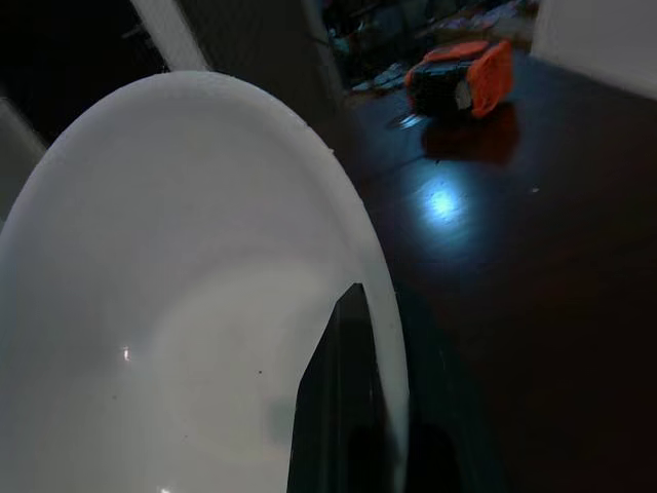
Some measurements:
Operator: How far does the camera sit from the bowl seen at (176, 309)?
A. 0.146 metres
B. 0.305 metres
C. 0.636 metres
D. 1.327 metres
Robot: A
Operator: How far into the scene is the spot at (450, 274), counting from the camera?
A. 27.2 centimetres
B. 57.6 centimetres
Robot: A
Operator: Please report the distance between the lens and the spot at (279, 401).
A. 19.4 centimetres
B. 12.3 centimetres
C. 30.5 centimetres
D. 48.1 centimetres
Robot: B
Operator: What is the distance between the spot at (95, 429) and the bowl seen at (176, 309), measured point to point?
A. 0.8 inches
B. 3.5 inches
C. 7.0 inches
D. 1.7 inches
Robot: D
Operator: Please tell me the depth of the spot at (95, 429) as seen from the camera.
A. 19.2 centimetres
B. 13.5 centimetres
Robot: B
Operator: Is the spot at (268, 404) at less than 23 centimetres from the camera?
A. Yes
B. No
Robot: A
